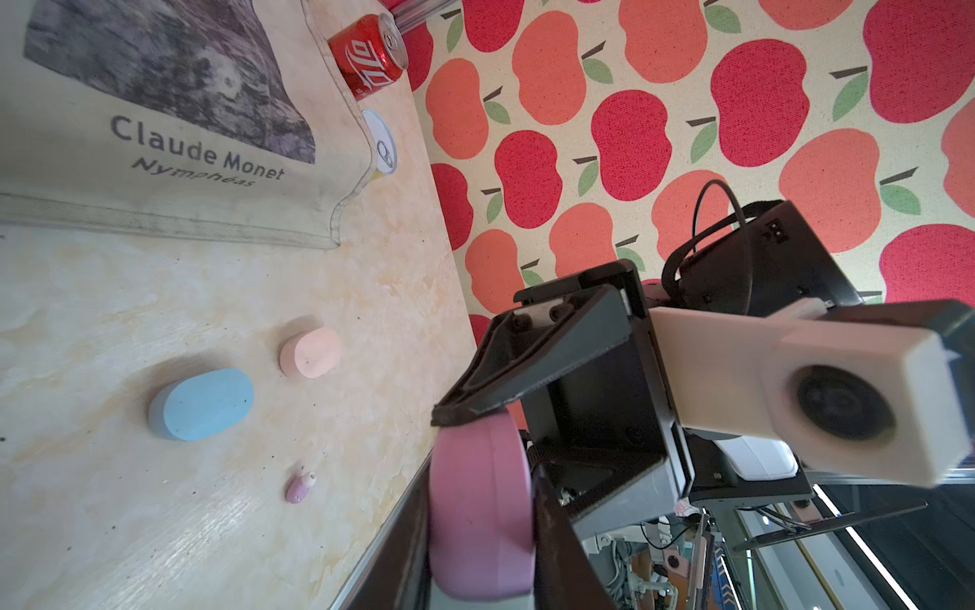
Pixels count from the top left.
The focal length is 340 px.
the lilac case near (477, 506) from gripper fingertips: 0.6 inches
